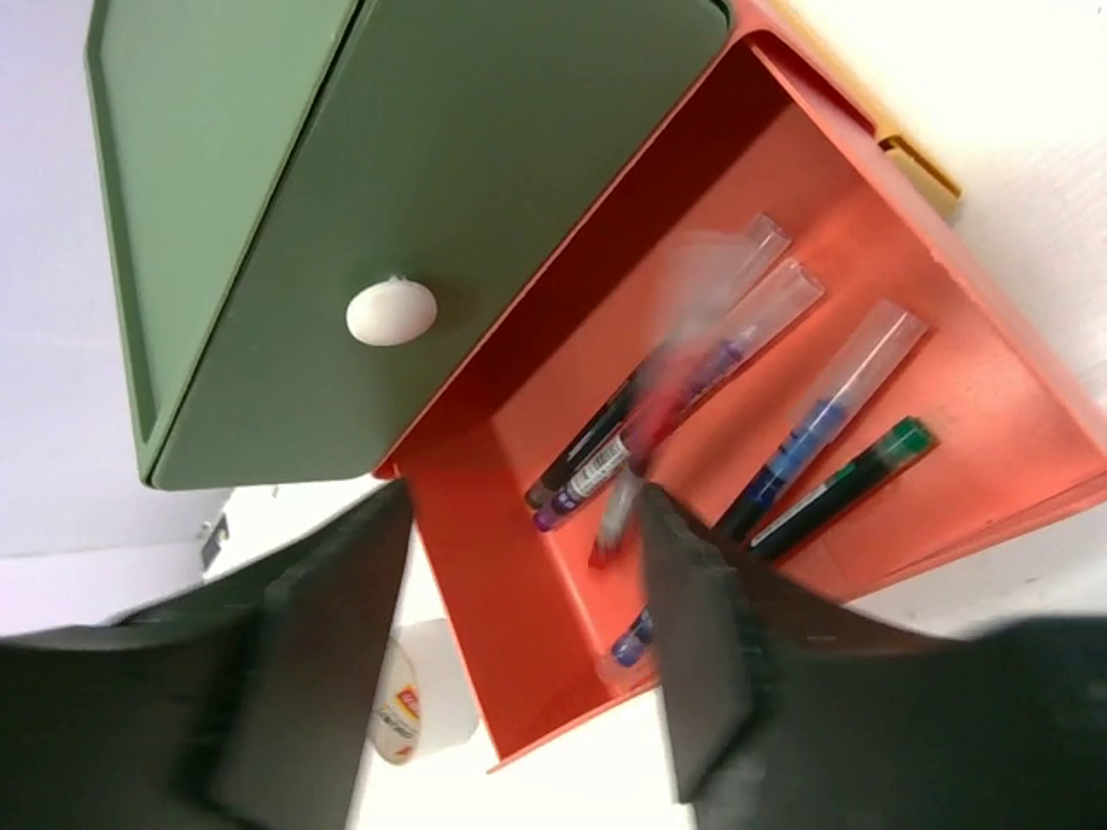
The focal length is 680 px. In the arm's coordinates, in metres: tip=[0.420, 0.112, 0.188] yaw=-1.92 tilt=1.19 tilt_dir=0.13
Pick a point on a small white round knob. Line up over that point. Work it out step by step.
Small white round knob: pixel (393, 310)
Where the gripper would land: (737, 496)
Offset right in the picture ≈ -0.024 m
Offset up in the picture ≈ 0.043 m
Picture right, in the arm's axes = (cos(yaw), sin(yaw)) = (cos(-1.92), sin(-1.92)) = (-0.342, -0.940)
Picture up, in the arm's axes = (-sin(yaw), cos(yaw)) = (0.940, -0.342)
Move = offset right × picture right + offset up × picture up = -0.024 × (-0.342, -0.940) + 0.043 × (0.940, -0.342) = (0.049, 0.008) m
Target = tip + move = (0.420, 0.112) + (0.049, 0.008) = (0.469, 0.120) m
Distance to move = √(0.049² + 0.008²) = 0.050 m
Already lined up (within 0.02 m)? 0.050 ≥ 0.02, so no
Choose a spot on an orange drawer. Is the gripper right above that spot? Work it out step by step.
Orange drawer: pixel (767, 139)
Where the gripper would land: (737, 496)
Offset right in the picture ≈ 0.011 m
Offset up in the picture ≈ 0.108 m
Picture right, in the arm's axes = (cos(yaw), sin(yaw)) = (cos(-1.92), sin(-1.92)) = (-0.342, -0.940)
Picture up, in the arm's axes = (-sin(yaw), cos(yaw)) = (0.940, -0.342)
Move = offset right × picture right + offset up × picture up = 0.011 × (-0.342, -0.940) + 0.108 × (0.940, -0.342) = (0.098, -0.047) m
Target = tip + move = (0.420, 0.112) + (0.098, -0.047) = (0.518, 0.065) m
Distance to move = √(0.098² + (-0.047)²) = 0.109 m
Lined up (within 0.02 m)? 0.109 ≥ 0.02, so no
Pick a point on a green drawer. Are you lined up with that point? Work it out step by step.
Green drawer: pixel (301, 151)
Where the gripper would land: (737, 496)
Offset right in the picture ≈ -0.003 m
Offset up in the picture ≈ 0.064 m
Picture right, in the arm's axes = (cos(yaw), sin(yaw)) = (cos(-1.92), sin(-1.92)) = (-0.342, -0.940)
Picture up, in the arm's axes = (-sin(yaw), cos(yaw)) = (0.940, -0.342)
Move = offset right × picture right + offset up × picture up = -0.003 × (-0.342, -0.940) + 0.064 × (0.940, -0.342) = (0.061, -0.019) m
Target = tip + move = (0.420, 0.112) + (0.061, -0.019) = (0.481, 0.093) m
Distance to move = √(0.061² + (-0.019)²) = 0.064 m
Lined up (within 0.02 m)? 0.064 ≥ 0.02, so no
